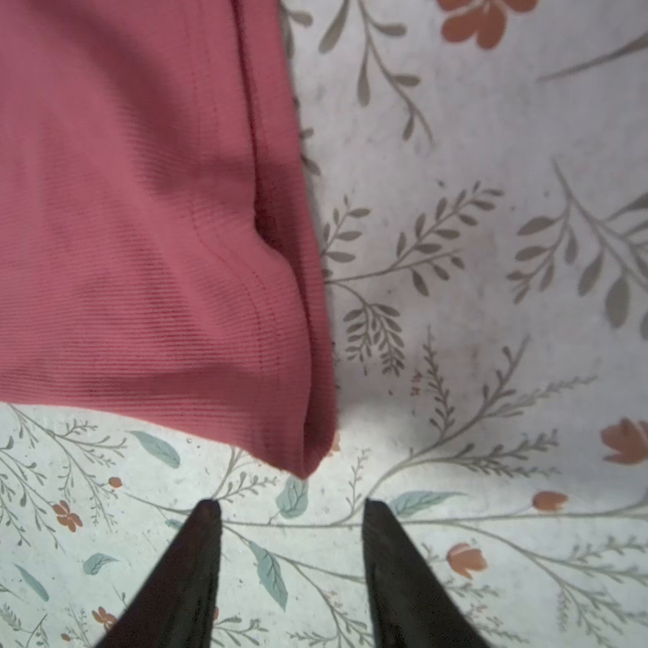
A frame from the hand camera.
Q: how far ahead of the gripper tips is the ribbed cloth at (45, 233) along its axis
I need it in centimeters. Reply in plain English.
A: The along-axis distance from the fingertips to the ribbed cloth at (45, 233) works out to 6.7 centimeters.
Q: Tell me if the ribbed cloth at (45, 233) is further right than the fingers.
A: Nope.
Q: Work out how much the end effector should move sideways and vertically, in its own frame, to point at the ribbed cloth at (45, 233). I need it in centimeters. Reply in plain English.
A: The alignment correction needed for the ribbed cloth at (45, 233) in the gripper's frame is 8.6 centimeters left and 5.4 centimeters up.
